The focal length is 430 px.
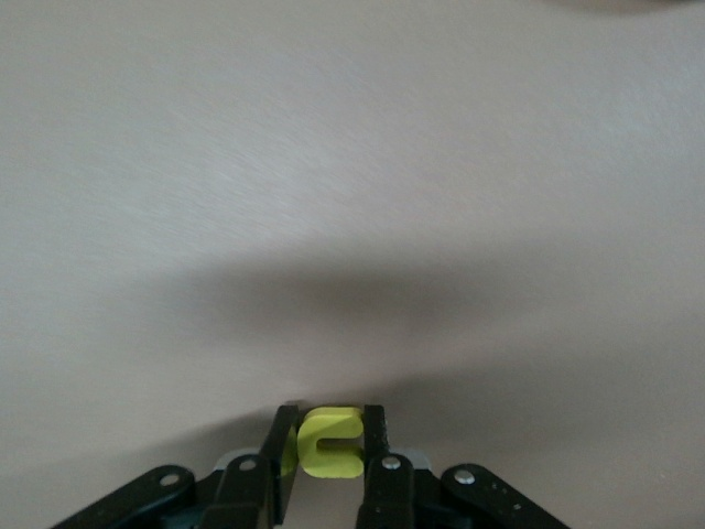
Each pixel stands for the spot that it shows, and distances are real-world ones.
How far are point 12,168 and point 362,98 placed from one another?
0.410 ft

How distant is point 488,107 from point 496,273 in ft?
0.207

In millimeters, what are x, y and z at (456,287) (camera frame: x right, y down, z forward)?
(39, 7, 164)

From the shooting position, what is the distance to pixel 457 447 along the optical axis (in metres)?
0.169

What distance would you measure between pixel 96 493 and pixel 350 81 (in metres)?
0.179

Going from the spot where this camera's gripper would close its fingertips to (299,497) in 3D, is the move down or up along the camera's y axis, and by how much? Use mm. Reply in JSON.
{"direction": "down", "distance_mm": 26}

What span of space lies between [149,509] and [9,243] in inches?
4.32

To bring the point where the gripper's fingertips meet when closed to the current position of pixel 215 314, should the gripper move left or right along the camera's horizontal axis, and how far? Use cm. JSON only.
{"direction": "left", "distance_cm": 4.1}

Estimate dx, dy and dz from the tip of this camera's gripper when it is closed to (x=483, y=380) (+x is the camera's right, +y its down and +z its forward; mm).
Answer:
(60, -18, 4)

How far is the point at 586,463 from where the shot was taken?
17.4cm

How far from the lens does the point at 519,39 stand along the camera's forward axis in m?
0.160

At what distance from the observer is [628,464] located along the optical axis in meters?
0.176

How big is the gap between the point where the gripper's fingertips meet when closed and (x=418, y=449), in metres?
0.036

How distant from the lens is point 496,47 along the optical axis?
6.27 inches

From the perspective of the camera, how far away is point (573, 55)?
0.162m

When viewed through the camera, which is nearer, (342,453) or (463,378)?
(342,453)

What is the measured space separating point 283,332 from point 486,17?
0.459 feet

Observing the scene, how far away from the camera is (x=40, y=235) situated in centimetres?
14.9

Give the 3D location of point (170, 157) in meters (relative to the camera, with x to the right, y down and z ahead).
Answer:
(-0.066, -0.040, 0.151)

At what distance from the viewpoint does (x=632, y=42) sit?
0.164 meters

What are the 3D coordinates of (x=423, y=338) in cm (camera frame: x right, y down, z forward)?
(2.6, 2.7, 16.4)

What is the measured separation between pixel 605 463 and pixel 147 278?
0.196 metres

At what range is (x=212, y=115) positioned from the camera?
15.2cm
